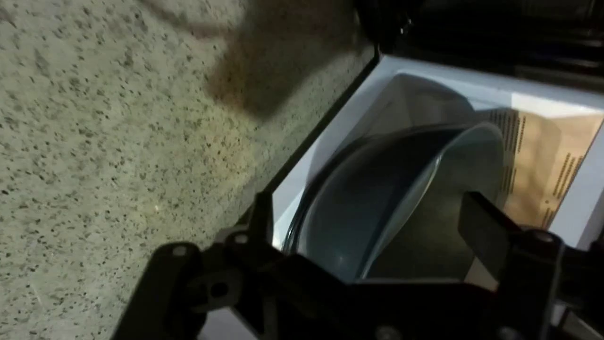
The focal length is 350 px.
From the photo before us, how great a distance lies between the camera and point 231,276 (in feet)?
0.37

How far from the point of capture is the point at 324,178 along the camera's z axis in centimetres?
35.6

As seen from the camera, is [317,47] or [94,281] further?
[317,47]

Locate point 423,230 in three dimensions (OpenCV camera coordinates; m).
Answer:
(0.162, 0.081, 0.471)

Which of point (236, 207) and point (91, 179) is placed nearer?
point (91, 179)

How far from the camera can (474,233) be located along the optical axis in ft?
0.48

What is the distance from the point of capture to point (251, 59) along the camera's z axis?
1.056 ft

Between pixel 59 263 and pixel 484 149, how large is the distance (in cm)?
40.7

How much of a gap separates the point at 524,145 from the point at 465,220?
12.91 inches

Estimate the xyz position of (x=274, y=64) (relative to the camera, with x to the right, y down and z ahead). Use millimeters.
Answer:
(-29, -105, 344)

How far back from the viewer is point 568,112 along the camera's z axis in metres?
0.35

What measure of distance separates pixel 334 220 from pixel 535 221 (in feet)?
1.18

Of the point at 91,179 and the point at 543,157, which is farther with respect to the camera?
the point at 543,157

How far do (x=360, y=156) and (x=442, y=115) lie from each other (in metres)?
0.19

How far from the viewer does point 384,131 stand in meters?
0.42

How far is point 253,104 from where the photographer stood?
0.34 m

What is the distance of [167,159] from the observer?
0.29 meters

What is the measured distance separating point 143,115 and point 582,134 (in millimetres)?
417

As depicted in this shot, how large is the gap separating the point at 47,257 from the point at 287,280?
0.818 feet

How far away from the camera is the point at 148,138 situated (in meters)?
0.28

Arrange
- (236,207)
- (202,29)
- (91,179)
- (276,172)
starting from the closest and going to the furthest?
(91,179)
(202,29)
(236,207)
(276,172)

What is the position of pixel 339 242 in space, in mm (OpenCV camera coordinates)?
(29, 59, 285)

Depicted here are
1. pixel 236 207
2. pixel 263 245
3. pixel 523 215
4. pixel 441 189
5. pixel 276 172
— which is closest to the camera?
pixel 263 245
